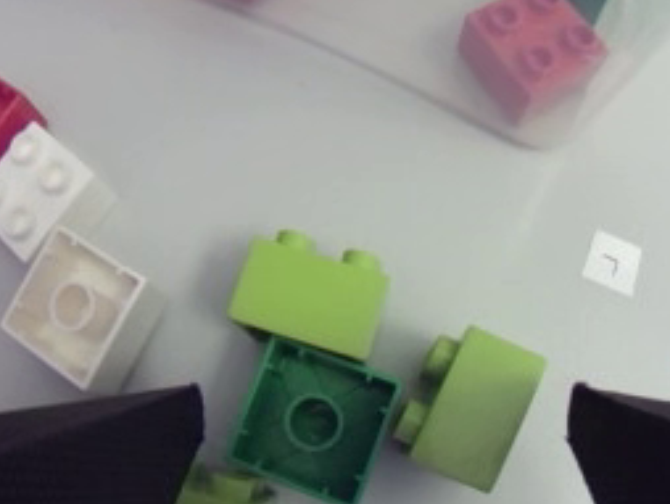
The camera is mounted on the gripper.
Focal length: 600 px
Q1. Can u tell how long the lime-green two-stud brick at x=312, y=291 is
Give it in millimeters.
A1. Around 31 millimeters

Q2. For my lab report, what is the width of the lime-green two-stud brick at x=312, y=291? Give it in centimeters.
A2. Around 1.9 centimeters

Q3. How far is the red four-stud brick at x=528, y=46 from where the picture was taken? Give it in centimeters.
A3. Around 12.7 centimeters

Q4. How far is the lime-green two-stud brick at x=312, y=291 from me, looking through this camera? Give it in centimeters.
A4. Around 12.7 centimeters

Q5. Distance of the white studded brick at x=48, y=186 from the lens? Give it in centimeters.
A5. Around 14.3 centimeters

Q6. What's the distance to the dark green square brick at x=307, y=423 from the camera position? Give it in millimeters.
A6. Around 132 millimeters

